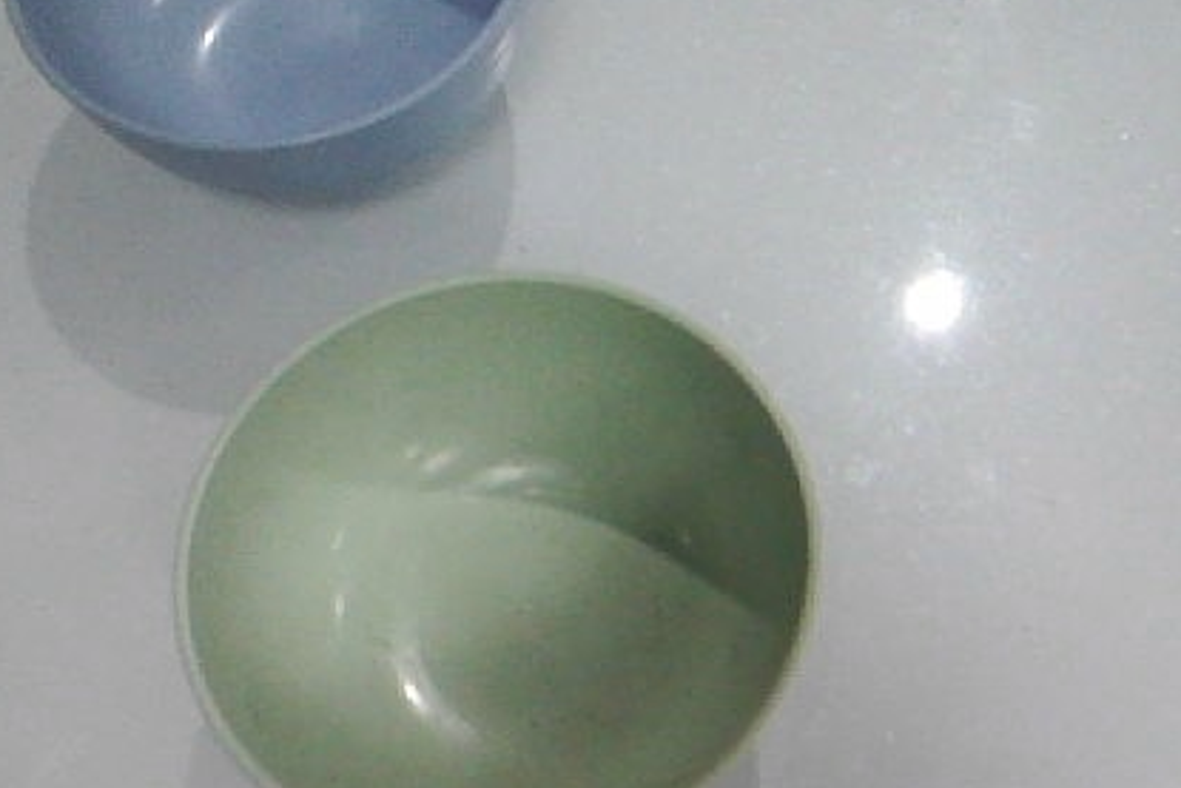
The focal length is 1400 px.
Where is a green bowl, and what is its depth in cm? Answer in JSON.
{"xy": [496, 556], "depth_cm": 34.5}
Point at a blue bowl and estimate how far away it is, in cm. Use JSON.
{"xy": [283, 44], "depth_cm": 40.8}
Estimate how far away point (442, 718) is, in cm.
33.4
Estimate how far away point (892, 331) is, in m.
0.369
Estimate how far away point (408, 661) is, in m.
0.340
